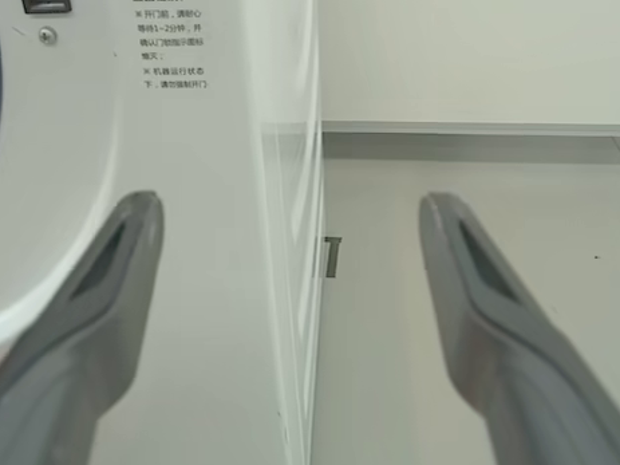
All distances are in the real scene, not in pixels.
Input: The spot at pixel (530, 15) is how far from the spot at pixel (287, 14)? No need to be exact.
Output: Around 0.58 m.
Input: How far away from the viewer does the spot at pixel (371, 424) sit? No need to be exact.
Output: 0.64 m from the camera.
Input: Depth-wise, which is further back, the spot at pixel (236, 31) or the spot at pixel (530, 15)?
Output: Probably the spot at pixel (530, 15).
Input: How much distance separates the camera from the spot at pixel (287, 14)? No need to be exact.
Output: Depth: 0.36 m.
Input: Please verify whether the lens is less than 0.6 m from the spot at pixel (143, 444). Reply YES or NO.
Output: YES.
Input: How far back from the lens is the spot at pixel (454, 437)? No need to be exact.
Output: Close to 0.63 m.
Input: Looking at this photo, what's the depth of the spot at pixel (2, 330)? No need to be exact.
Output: The depth is 0.38 m.
